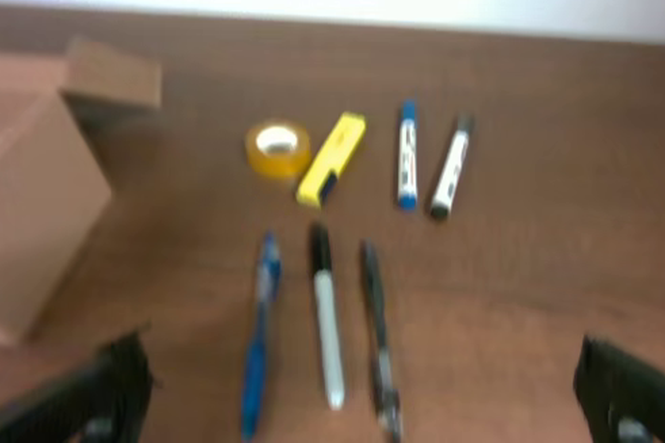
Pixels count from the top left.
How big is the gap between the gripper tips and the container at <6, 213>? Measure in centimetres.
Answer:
26.4 centimetres in a straight line.
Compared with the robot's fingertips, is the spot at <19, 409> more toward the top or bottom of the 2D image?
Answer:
The spot at <19, 409> is nearer the bottom of the 2D image than the robot's fingertips.
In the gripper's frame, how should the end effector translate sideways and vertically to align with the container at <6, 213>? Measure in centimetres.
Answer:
The gripper should go 21.1 centimetres left and 4.2 centimetres down.
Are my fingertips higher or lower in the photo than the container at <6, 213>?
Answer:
The fingertips are lower in the photo.
